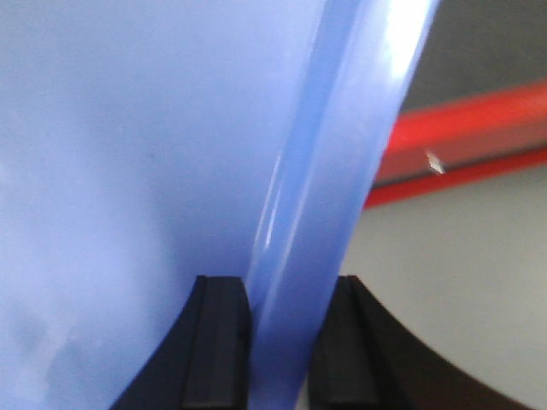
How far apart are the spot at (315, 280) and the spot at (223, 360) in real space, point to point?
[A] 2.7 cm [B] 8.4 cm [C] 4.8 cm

A

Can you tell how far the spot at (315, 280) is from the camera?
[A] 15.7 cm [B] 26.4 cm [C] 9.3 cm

C

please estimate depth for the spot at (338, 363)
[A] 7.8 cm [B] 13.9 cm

A

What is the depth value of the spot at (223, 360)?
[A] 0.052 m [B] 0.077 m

B

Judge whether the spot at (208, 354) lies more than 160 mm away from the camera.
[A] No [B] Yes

A

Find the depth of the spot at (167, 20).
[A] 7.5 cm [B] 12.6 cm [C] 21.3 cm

B

